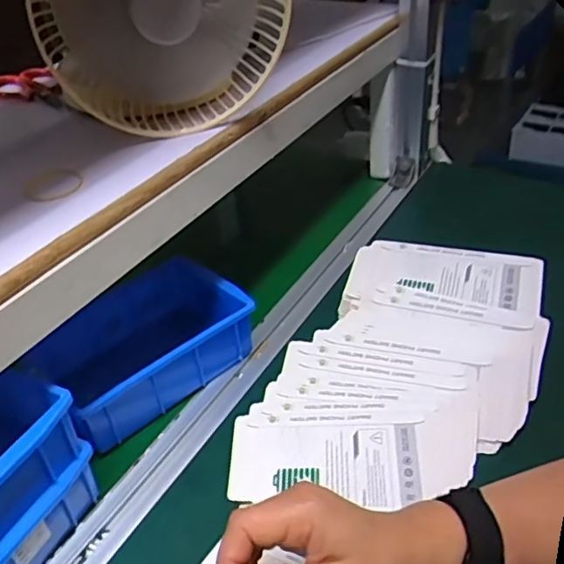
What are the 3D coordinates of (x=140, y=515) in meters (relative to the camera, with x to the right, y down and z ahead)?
(-0.112, 0.185, 0.471)

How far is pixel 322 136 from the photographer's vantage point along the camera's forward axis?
899 mm

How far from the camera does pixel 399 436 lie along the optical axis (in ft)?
1.609

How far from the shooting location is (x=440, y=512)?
37.2 cm

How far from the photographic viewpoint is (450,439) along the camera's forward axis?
0.493m

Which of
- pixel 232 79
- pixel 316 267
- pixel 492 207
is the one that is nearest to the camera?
pixel 232 79

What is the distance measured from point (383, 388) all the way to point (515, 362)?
0.385 feet

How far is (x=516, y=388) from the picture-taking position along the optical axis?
51.7cm

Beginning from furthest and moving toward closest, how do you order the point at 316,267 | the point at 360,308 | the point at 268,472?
the point at 316,267 > the point at 360,308 > the point at 268,472

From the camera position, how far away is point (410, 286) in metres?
0.593

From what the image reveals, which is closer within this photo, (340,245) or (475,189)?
(340,245)

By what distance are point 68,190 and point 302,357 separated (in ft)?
0.832

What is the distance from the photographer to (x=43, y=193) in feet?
1.419

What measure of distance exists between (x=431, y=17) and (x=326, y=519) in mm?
651

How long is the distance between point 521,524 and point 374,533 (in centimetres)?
10.5

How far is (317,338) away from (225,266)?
745mm

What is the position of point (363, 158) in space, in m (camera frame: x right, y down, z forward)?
(0.126, -0.190, 0.917)

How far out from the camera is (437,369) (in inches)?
20.76

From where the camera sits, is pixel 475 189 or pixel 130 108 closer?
pixel 130 108

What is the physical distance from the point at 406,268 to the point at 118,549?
14.57 inches

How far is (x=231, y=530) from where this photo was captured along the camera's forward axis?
333mm

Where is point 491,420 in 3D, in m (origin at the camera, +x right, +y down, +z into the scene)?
(0.178, 0.117, 0.504)

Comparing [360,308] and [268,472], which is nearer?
[268,472]
